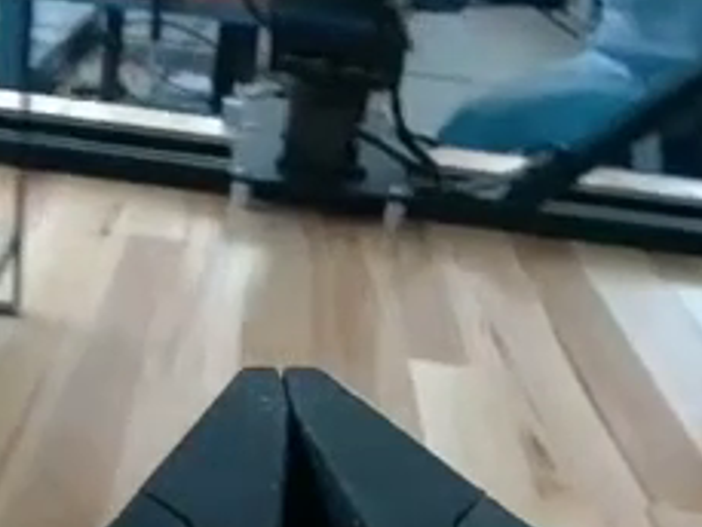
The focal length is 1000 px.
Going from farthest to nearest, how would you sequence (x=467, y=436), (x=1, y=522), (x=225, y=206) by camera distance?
(x=225, y=206)
(x=467, y=436)
(x=1, y=522)

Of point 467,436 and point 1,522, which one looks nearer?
point 1,522

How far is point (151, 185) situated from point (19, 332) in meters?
0.24

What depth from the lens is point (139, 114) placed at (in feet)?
2.68

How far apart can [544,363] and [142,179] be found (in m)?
0.32

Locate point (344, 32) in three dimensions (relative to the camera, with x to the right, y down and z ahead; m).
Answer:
(-0.006, -0.151, 0.651)

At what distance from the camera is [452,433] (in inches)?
18.82

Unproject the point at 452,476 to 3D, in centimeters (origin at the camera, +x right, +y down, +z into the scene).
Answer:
(0.8, 1.7, 8.1)

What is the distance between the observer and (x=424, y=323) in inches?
22.88

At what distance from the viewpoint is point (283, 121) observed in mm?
718

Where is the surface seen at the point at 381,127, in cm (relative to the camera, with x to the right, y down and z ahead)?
(2.1, -10.8, 80.0)

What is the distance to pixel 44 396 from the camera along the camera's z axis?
0.44 m

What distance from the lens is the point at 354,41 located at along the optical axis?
0.65 m

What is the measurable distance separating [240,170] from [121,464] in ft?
1.09

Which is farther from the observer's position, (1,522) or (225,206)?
(225,206)

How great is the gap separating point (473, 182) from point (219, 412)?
66.9 centimetres

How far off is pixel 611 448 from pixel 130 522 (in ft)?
1.48

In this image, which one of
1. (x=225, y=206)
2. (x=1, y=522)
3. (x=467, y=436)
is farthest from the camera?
(x=225, y=206)

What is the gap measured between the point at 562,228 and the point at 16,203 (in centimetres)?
38.7

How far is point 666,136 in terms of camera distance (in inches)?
29.36

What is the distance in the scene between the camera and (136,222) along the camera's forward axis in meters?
0.64

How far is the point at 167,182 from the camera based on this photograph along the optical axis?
0.71 meters
